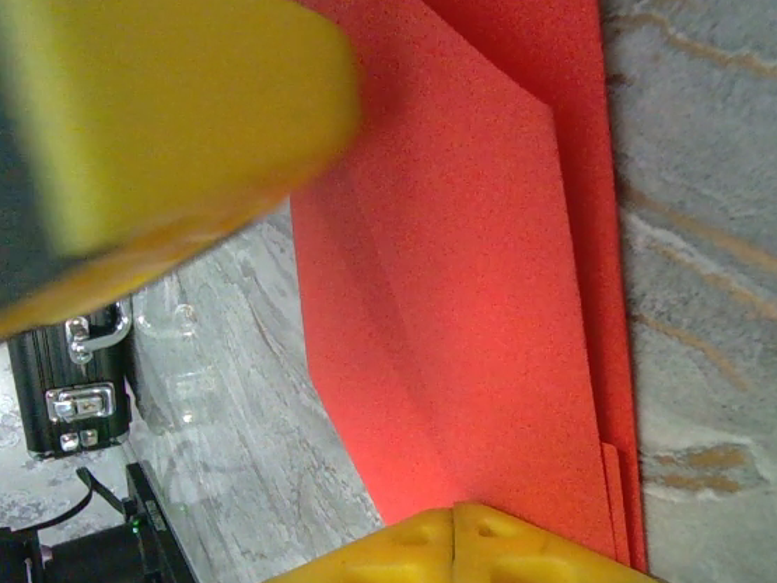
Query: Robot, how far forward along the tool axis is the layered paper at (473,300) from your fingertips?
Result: 9 mm
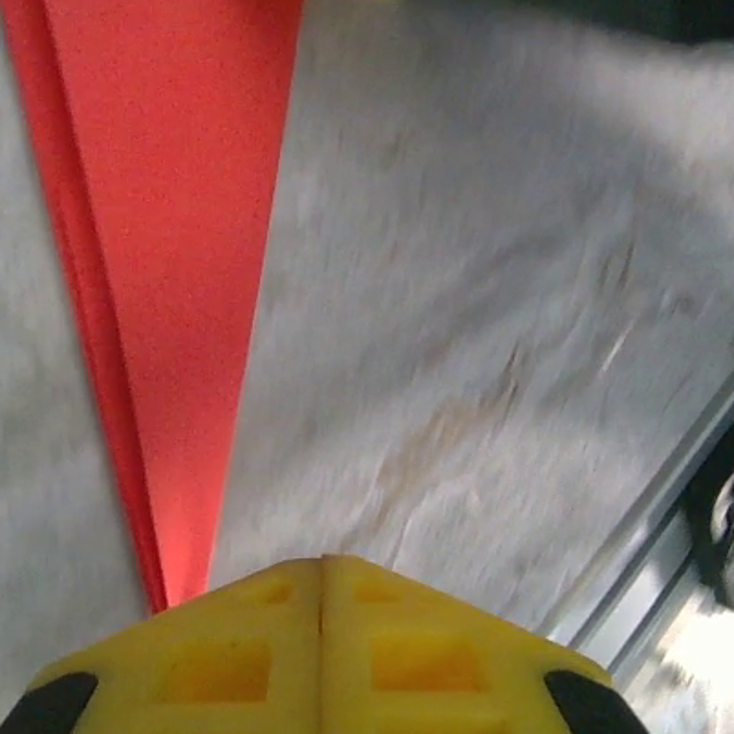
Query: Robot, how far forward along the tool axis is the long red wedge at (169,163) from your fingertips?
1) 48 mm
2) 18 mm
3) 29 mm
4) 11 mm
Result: 1) 48 mm
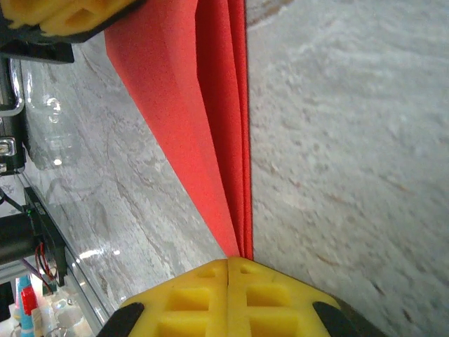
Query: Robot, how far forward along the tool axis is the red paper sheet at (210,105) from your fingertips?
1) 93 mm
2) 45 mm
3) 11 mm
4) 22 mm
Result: 4) 22 mm
